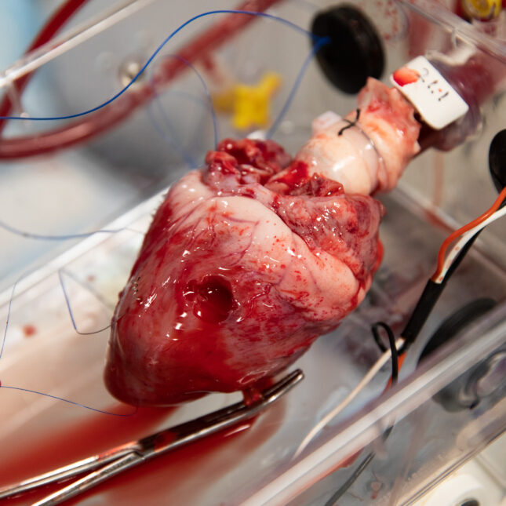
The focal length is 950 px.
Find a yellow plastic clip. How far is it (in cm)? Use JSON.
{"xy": [254, 102], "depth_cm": 59.5}
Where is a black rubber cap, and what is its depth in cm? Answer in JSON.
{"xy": [348, 48], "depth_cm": 50.0}
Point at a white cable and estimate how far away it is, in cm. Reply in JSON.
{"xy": [349, 397], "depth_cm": 42.7}
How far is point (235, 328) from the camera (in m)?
0.377
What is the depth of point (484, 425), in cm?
42.6
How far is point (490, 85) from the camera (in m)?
0.437
